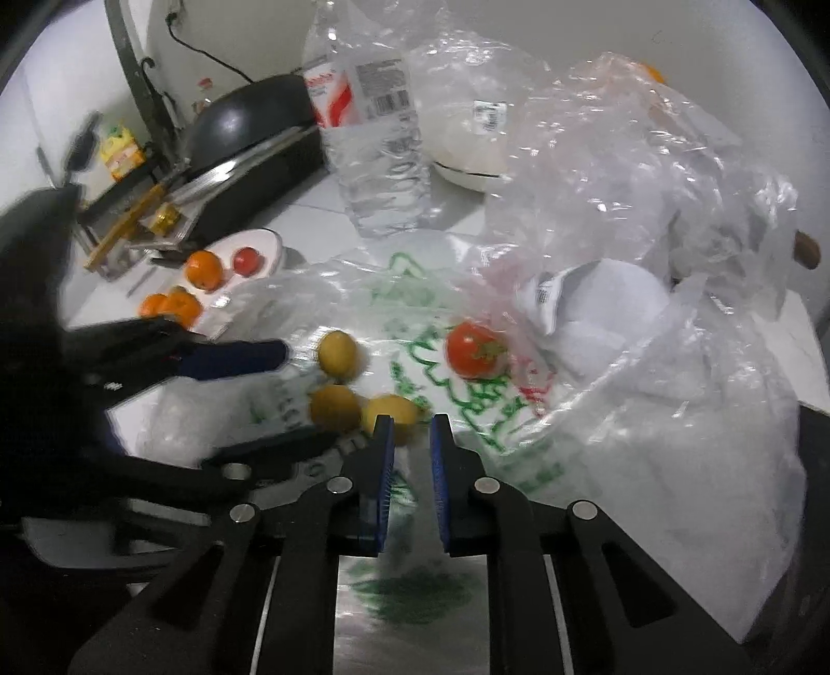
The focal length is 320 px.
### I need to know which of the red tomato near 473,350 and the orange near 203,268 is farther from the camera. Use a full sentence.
Checking the red tomato near 473,350 against the orange near 203,268, the farther from the camera turns out to be the orange.

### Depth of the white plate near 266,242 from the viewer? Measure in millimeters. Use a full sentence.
The camera is separated from the white plate near 266,242 by 262mm.

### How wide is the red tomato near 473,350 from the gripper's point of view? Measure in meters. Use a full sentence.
To fit around the red tomato near 473,350, the fingers should spread 0.031m.

